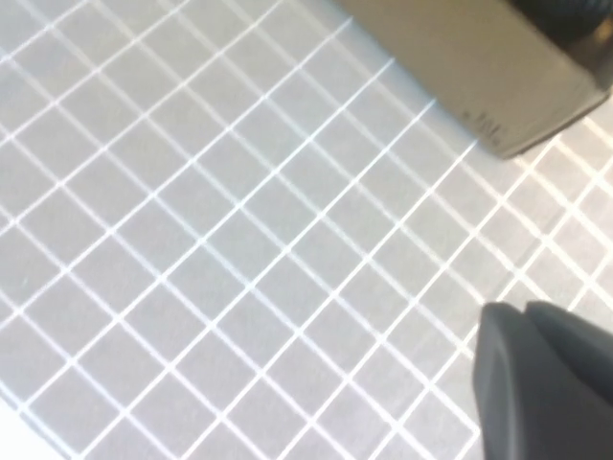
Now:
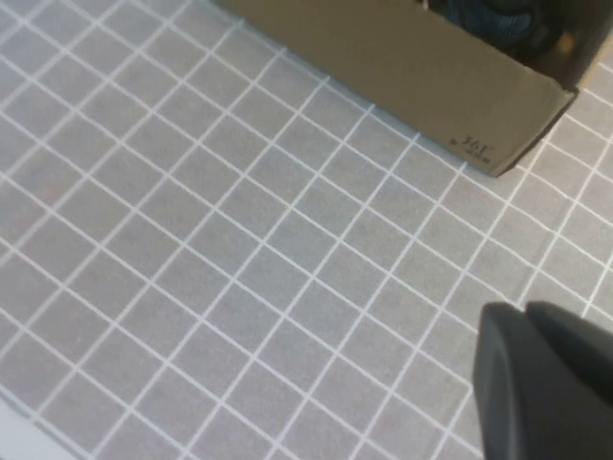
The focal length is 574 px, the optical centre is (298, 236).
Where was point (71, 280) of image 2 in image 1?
[24, 216]
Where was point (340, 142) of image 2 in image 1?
[339, 107]
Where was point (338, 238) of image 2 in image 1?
[320, 212]
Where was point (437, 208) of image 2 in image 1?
[428, 195]
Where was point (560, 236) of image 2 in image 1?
[551, 240]
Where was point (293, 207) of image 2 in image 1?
[277, 172]
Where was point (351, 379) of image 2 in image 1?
[309, 362]
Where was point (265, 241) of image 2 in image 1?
[242, 205]
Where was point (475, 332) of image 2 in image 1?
[446, 329]
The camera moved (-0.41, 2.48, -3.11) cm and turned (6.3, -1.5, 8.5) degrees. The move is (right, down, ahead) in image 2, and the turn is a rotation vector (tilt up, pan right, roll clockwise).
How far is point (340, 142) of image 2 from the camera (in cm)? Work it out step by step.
In image 1: (339, 107)
Lens distortion: small
With the camera's turn undone = (339, 107) rotated by (-6.3, 1.5, -8.5) degrees = (339, 166)
Shift in y = 166 − 142 = 24 px
Pixels from centre = 166 − 236 = -70 px
Depth = (focal length × move down − pixels from centre × move ahead) / shift = (574 × 2.48 − (-70) × (-3.11)) / 24 = (1423.52 − 217.7) / 24 = 1205.82 / 24 = 50.2 cm
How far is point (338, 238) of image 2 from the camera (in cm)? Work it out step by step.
In image 1: (320, 212)
Lens distortion: small
With the camera's turn undone = (320, 212) rotated by (-6.3, 1.5, -8.5) degrees = (336, 271)
Shift in y = 271 − 238 = 33 px
Pixels from centre = 271 − 236 = 35 px
Depth = (focal length × move down − pixels from centre × move ahead) / shift = (574 × 2.48 − 35 × (-3.11)) / 33 = (1423.52 − (-108.85)) / 33 = 1532.37 / 33 = 46.4 cm
